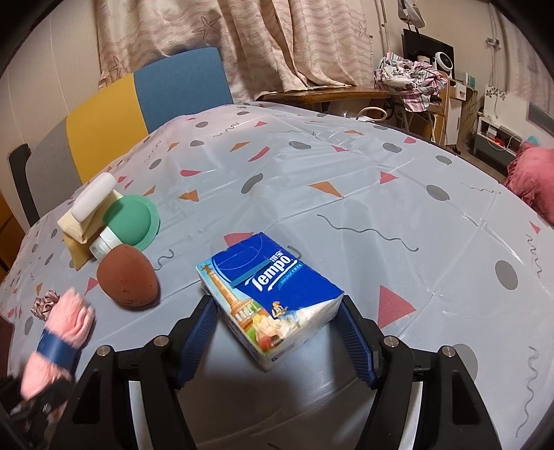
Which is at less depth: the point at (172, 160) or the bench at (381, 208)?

bench at (381, 208)

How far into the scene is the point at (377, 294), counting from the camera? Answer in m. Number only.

0.124

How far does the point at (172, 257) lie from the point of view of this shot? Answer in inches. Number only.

7.1

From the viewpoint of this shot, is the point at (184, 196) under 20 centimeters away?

no

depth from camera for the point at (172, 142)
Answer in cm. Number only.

38.5

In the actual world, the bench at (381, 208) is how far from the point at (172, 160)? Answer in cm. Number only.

34.1

